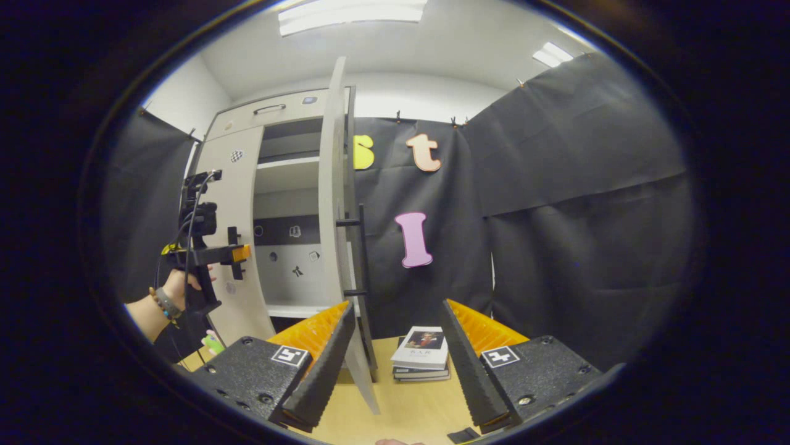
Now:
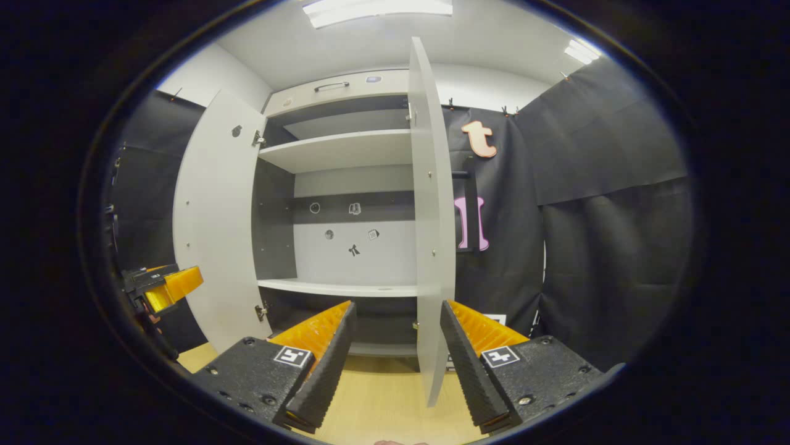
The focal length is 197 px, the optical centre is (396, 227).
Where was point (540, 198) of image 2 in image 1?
[485, 210]
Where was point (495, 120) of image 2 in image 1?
[443, 132]
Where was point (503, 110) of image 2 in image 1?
[452, 121]
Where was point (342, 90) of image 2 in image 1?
[278, 113]
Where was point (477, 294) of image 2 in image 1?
[424, 307]
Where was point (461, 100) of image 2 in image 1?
[409, 112]
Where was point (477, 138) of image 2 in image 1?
[421, 152]
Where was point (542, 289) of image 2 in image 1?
[493, 298]
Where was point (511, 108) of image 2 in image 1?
[460, 119]
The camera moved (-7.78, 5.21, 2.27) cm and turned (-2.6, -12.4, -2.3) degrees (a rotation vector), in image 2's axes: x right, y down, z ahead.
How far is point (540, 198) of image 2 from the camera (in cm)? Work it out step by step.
Match in image 1: (485, 210)
Lens distortion: too large to triangulate
Estimated depth ≈ 89.4 cm
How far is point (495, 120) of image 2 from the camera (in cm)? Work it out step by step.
Match in image 1: (443, 132)
Lens distortion: too large to triangulate
Estimated depth ≈ 98.4 cm
